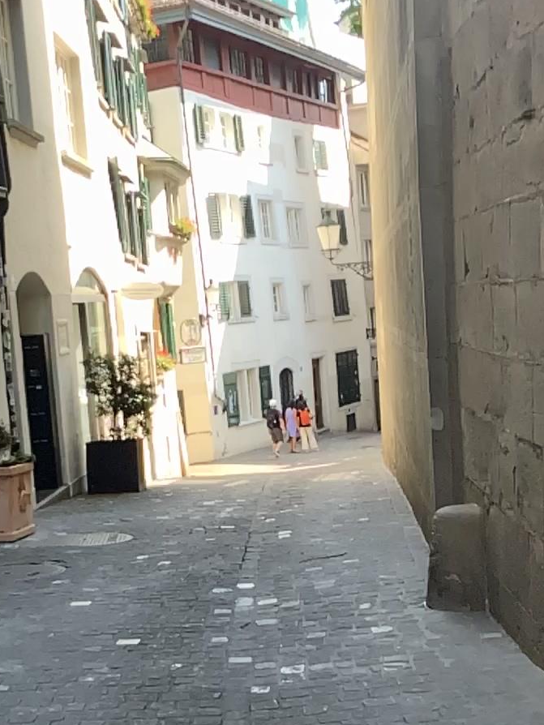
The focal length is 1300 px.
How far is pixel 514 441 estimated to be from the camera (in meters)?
4.98

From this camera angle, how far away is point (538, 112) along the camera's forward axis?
447cm

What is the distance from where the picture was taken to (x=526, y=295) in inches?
186

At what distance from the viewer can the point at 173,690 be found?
4.72 meters
